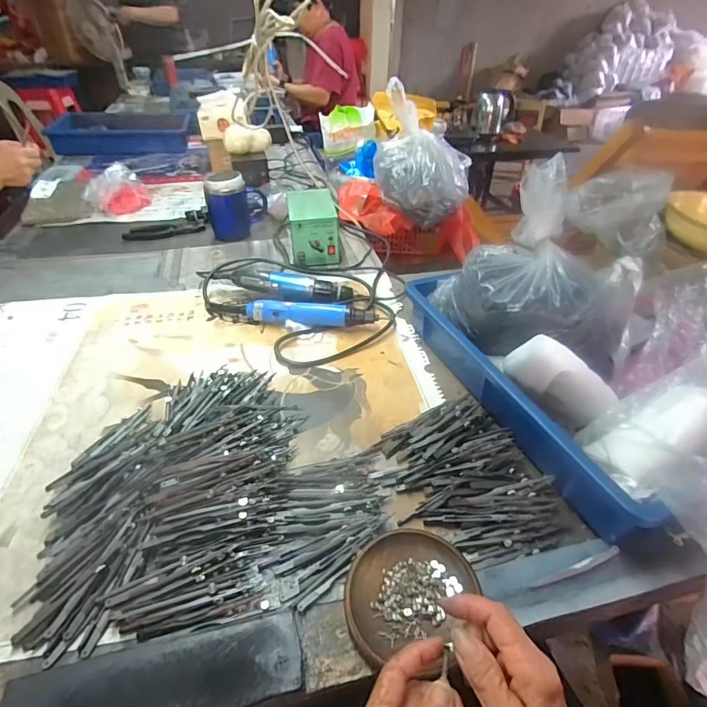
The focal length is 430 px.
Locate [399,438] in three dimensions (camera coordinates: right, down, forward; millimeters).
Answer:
(54, 100, 502)

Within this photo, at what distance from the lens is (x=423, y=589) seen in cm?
37.7

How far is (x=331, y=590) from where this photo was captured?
38.5cm

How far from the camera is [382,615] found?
36.4cm

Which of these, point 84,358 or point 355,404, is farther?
point 84,358

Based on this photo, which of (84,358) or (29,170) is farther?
(29,170)

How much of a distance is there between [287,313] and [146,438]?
0.932ft

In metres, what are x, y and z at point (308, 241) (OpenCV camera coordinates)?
(-0.084, -0.211, 0.807)

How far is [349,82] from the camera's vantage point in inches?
78.21

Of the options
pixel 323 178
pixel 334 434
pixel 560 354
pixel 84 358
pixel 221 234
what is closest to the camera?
pixel 560 354

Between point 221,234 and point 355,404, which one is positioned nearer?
point 355,404

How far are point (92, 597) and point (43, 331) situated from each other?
18.32 inches

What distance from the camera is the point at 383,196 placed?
997 millimetres

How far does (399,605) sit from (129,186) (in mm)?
1044

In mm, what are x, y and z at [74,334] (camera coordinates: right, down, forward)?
(-433, -29, 664)

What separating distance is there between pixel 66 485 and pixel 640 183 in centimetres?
95.6

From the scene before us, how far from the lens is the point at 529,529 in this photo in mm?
424

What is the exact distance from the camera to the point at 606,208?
2.359 feet

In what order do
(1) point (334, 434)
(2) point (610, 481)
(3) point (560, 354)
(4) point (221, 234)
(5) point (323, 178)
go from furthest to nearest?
(5) point (323, 178) > (4) point (221, 234) > (1) point (334, 434) > (3) point (560, 354) > (2) point (610, 481)

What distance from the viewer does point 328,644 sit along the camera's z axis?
355 millimetres

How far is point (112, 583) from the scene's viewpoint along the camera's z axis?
1.238ft

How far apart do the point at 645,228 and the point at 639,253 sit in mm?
40

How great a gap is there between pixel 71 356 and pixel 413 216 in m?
0.73
